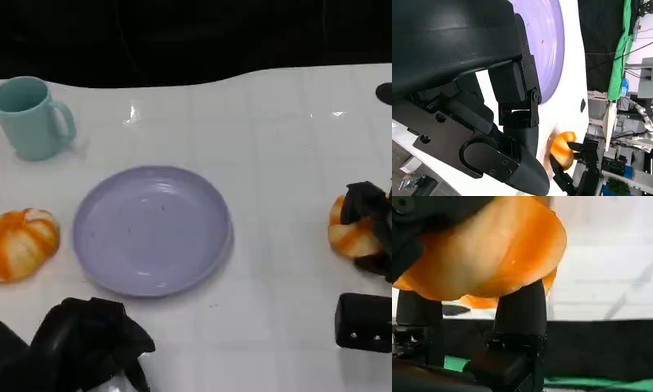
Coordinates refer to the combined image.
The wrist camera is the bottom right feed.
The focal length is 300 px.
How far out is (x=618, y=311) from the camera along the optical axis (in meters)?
0.40

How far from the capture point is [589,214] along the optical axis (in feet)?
0.55

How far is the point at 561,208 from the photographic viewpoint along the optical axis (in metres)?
0.16

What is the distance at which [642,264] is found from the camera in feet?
0.79

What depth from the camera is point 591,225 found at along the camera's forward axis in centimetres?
18.1

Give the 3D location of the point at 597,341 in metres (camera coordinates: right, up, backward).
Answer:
(0.193, -0.123, -0.784)

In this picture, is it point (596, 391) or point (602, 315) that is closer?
point (602, 315)

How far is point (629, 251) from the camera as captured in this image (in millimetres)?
217

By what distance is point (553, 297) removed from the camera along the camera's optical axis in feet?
1.13

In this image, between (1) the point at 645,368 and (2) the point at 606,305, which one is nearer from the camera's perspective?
(2) the point at 606,305

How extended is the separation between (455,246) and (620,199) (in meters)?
0.10

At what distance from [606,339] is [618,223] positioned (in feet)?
2.11

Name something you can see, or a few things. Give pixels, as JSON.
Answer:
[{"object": "roll", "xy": [496, 244]}]

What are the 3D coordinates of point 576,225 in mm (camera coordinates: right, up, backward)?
(32, 40, -182)

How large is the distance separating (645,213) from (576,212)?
36 millimetres

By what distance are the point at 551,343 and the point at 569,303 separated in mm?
464

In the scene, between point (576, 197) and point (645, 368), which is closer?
point (576, 197)

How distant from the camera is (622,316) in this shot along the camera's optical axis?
0.43 m
